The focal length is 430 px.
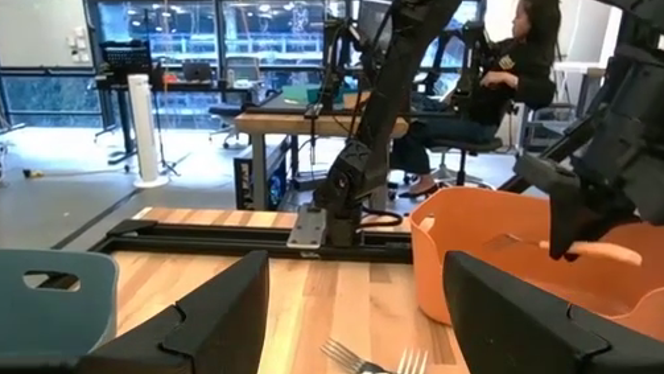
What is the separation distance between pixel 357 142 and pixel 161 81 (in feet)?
11.016

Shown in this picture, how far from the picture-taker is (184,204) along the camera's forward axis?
2.927 m

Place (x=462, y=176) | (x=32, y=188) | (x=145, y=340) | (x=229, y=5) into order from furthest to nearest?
(x=229, y=5) > (x=32, y=188) > (x=462, y=176) > (x=145, y=340)

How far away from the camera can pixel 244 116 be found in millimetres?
1883

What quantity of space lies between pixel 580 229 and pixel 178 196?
2974 millimetres

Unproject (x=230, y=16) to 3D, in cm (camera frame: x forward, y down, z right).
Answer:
(405.2, -161.8, -97.1)

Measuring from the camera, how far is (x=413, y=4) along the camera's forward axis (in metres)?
0.487

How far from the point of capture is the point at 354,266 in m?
0.616

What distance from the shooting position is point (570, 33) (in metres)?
3.895

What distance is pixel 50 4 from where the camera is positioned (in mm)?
4106

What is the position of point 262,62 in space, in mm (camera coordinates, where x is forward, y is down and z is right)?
(4211, -1221, -694)

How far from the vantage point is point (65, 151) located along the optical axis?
392.1 centimetres

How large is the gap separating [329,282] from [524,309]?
51.1 cm

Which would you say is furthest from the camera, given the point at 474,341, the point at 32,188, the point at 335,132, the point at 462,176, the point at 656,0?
the point at 32,188

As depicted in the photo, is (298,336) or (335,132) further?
(335,132)

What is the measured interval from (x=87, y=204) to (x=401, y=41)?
299.4 cm

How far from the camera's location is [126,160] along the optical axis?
148.87 inches

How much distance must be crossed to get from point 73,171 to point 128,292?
350.1cm

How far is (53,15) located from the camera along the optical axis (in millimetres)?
4133

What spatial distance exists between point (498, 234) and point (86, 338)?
49.9cm

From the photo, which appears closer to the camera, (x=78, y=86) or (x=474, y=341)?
(x=474, y=341)

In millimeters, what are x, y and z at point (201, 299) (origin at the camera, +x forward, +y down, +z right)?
(76, 20, -24)
